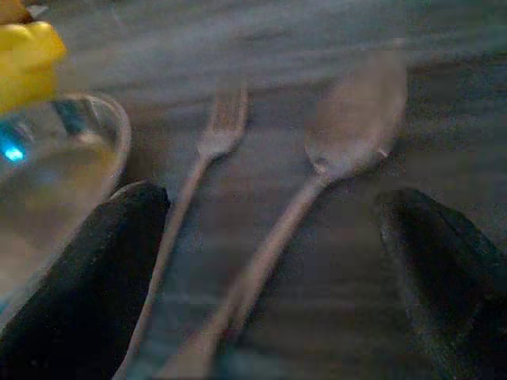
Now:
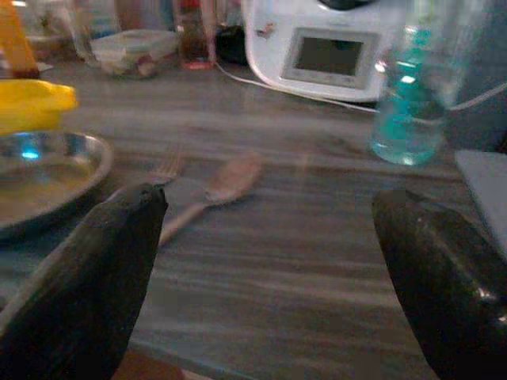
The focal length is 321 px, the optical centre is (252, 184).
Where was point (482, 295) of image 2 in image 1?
on the gripper
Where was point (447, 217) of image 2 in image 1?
on the gripper
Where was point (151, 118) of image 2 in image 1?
[181, 39]
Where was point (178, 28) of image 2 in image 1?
out of view
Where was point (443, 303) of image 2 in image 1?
on the gripper
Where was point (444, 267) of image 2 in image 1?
on the gripper
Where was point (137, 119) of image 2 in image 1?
[162, 46]
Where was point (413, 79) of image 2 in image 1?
out of view
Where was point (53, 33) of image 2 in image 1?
out of view
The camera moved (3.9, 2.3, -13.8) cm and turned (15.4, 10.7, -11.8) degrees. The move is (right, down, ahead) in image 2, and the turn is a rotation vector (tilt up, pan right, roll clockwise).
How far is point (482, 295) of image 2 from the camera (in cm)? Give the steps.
In image 1: it moves with the camera, so can't triangulate
Estimated depth ≈ 5.6 cm
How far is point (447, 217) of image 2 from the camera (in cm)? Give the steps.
In image 1: it moves with the camera, so can't triangulate
Estimated depth ≈ 7.2 cm
